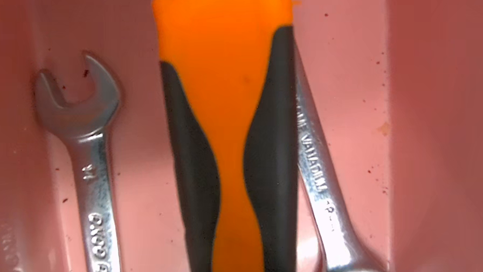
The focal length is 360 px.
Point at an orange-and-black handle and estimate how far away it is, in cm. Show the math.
Location: (221, 4)
Edges: (167, 110), (294, 102)
Apparent size = √((294 - 167)² + (110 - 102)²) = 127 px
Physical size ≈ 3.0 cm
Distance from the camera = focal length · physical size / apparent size = 360 · 3.0 / 127 = 8.5 cm
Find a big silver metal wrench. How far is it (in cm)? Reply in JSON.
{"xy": [77, 123], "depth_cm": 13.3}
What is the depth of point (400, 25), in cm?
13.6
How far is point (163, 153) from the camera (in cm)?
14.3
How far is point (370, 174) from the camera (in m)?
0.152
